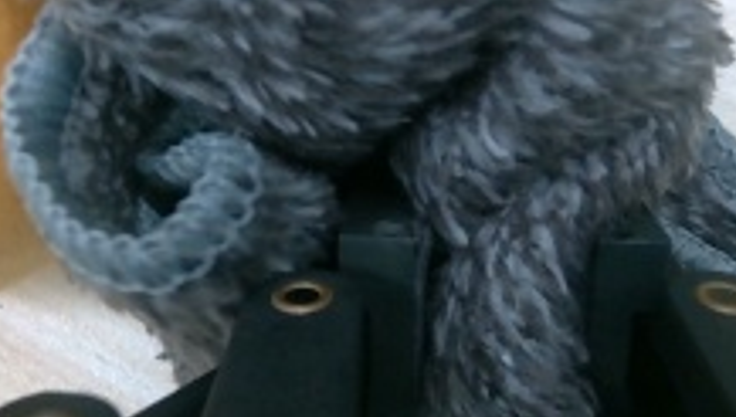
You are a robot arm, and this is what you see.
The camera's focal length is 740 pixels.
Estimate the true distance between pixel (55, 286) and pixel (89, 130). approx. 53 mm
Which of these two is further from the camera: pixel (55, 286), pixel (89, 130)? pixel (55, 286)
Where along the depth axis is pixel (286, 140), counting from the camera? approx. 79 mm
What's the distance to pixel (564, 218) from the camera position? approx. 76 mm
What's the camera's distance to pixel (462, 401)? approx. 79 mm
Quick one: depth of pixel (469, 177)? approx. 77 mm
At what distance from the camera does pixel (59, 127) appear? approx. 81 mm
